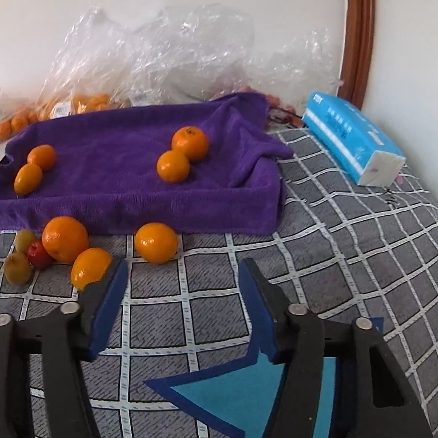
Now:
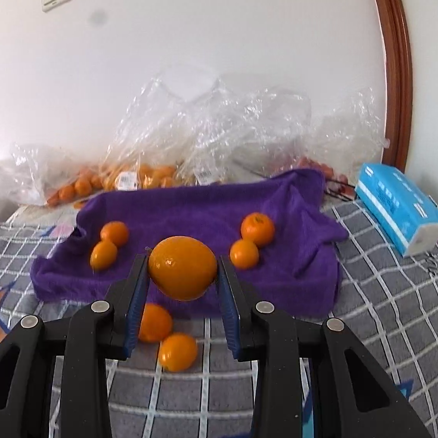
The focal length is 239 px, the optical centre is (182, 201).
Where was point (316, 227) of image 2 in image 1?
[255, 142]
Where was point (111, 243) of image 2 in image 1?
[36, 165]
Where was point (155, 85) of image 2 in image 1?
[94, 12]
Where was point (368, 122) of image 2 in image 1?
[319, 57]
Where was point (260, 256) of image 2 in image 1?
[192, 170]
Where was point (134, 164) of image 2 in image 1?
[69, 93]
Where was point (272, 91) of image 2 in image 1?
[213, 11]
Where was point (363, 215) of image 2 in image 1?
[310, 141]
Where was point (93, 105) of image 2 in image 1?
[33, 41]
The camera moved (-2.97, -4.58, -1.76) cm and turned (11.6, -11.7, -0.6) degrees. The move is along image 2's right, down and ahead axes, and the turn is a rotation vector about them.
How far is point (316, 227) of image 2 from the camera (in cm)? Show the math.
Match in image 1: (255, 142)
Lens distortion: too large to triangulate
Depth ≈ 24.9 cm
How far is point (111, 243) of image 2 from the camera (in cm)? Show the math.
Match in image 1: (36, 165)
Lens distortion: too large to triangulate
Depth ≈ 30.0 cm
